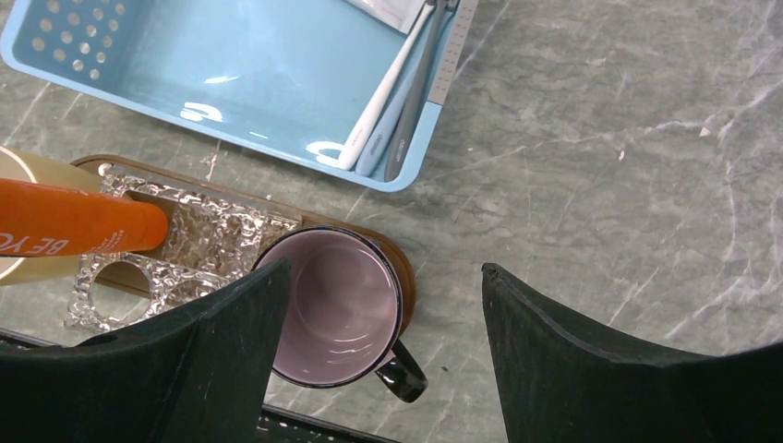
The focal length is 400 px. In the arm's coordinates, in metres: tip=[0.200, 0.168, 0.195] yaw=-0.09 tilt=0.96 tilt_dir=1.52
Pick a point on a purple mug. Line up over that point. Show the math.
Purple mug: at (341, 343)
Spot straight below the gripper: (396, 264)
Offset right in the picture: about -0.045 m
Offset up in the picture: about -0.059 m
Picture right, in the arm's axes = (cos(yaw), sin(yaw)) = (cos(-0.09), sin(-0.09)) = (0.996, -0.090)
Picture up, in the arm's axes = (-sin(yaw), cos(yaw)) = (0.090, 0.996)
Move = offset right * picture right + offset up * picture up = -0.045 * (0.996, -0.090) + (-0.059) * (0.090, 0.996) = (-0.050, -0.055) m
Target = tip + move = (0.200, 0.168) + (-0.050, -0.055) = (0.150, 0.113) m
Distance to move = sqrt((-0.050)^2 + (-0.055)^2) = 0.074 m
Lined up already (within 0.02 m)? 0.074 >= 0.02, so no
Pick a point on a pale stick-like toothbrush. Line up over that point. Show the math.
Pale stick-like toothbrush: at (366, 124)
Spot straight below the gripper: (396, 264)
Offset right in the picture: about -0.032 m
Offset up in the picture: about 0.114 m
Picture right, in the arm's axes = (cos(yaw), sin(yaw)) = (cos(-0.09), sin(-0.09)) = (0.996, -0.090)
Picture up, in the arm's axes = (-sin(yaw), cos(yaw)) = (0.090, 0.996)
Move = offset right * picture right + offset up * picture up = -0.032 * (0.996, -0.090) + 0.114 * (0.090, 0.996) = (-0.022, 0.116) m
Target = tip + move = (0.200, 0.168) + (-0.022, 0.116) = (0.178, 0.284) m
Distance to move = sqrt((-0.022)^2 + 0.116^2) = 0.118 m
Lined up already (within 0.02 m)? 0.118 >= 0.02, so no
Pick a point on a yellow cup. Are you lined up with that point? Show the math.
Yellow cup: at (25, 166)
Spot straight below the gripper: (396, 264)
Offset right in the picture: about -0.199 m
Offset up in the picture: about 0.052 m
Picture right, in the arm's axes = (cos(yaw), sin(yaw)) = (cos(-0.09), sin(-0.09)) = (0.996, -0.090)
Picture up, in the arm's axes = (-sin(yaw), cos(yaw)) = (0.090, 0.996)
Move = offset right * picture right + offset up * picture up = -0.199 * (0.996, -0.090) + 0.052 * (0.090, 0.996) = (-0.194, 0.070) m
Target = tip + move = (0.200, 0.168) + (-0.194, 0.070) = (0.006, 0.238) m
Distance to move = sqrt((-0.194)^2 + 0.070^2) = 0.206 m
Lined up (within 0.02 m)? 0.206 >= 0.02, so no
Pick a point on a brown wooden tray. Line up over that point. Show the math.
Brown wooden tray: at (123, 285)
Spot straight below the gripper: (396, 264)
Offset right in the picture: about -0.220 m
Offset up in the picture: about -0.019 m
Picture right, in the arm's axes = (cos(yaw), sin(yaw)) = (cos(-0.09), sin(-0.09)) = (0.996, -0.090)
Picture up, in the arm's axes = (-sin(yaw), cos(yaw)) = (0.090, 0.996)
Move = offset right * picture right + offset up * picture up = -0.220 * (0.996, -0.090) + (-0.019) * (0.090, 0.996) = (-0.221, 0.001) m
Target = tip + move = (0.200, 0.168) + (-0.221, 0.001) = (-0.021, 0.169) m
Distance to move = sqrt((-0.221)^2 + 0.001^2) = 0.221 m
Lined up already (within 0.02 m)? 0.221 >= 0.02, so no
